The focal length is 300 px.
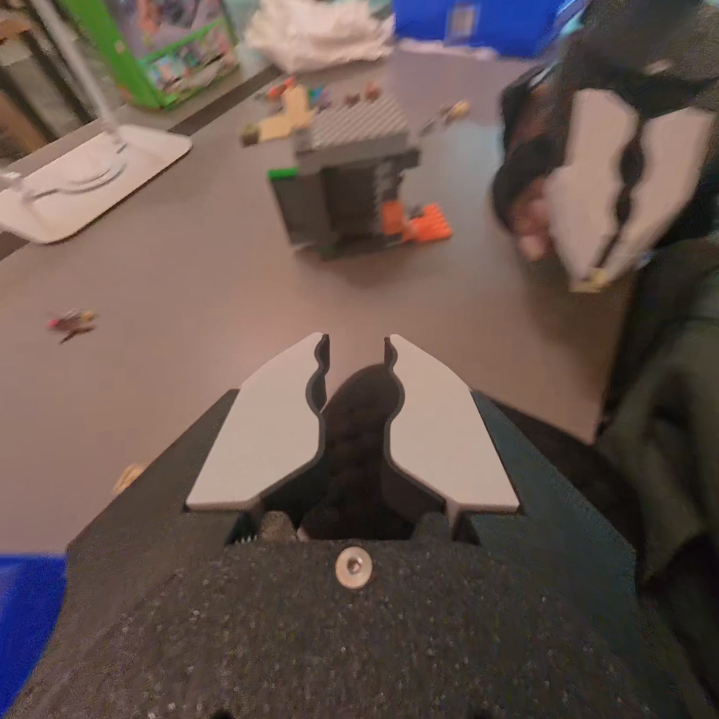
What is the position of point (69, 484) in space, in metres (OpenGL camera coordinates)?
(-0.192, -0.082, -0.200)

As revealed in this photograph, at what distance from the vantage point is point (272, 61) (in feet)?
1.799

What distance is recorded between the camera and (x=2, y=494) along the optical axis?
199mm

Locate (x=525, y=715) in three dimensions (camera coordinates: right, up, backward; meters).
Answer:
(0.020, -0.043, -0.036)

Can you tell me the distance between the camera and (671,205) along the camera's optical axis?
144 millimetres

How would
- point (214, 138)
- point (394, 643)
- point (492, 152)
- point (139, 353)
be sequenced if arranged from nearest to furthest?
point (394, 643) < point (139, 353) < point (492, 152) < point (214, 138)

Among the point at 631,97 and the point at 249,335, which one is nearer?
the point at 631,97

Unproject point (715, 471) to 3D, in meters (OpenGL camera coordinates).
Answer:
(0.160, -0.050, -0.136)

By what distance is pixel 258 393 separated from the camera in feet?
0.299

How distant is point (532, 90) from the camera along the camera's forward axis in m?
0.225

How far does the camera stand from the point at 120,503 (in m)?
0.061

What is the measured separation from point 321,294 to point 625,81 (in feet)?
0.721

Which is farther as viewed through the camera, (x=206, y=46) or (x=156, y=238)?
(x=206, y=46)

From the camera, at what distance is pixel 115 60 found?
0.434 meters

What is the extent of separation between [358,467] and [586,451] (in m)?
0.130

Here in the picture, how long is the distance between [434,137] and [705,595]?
0.460 meters

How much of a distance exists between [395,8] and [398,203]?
0.557m

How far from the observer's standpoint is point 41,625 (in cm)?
14.4

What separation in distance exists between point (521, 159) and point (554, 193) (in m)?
0.103

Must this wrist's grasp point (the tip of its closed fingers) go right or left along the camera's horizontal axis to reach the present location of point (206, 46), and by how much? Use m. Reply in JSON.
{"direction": "left", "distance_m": 0.246}

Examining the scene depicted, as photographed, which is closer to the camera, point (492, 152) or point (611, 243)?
point (611, 243)

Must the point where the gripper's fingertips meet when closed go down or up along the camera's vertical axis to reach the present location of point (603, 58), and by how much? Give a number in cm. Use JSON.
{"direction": "up", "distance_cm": 13.9}

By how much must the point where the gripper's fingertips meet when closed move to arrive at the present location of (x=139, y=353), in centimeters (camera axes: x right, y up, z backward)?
(-18.0, -0.4, -10.5)

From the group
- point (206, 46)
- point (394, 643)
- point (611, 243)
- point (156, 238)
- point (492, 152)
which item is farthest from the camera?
point (206, 46)

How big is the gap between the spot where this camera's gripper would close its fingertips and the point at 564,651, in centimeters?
11.7

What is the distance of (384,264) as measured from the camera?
0.916 feet

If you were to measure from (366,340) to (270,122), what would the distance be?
7.70 inches
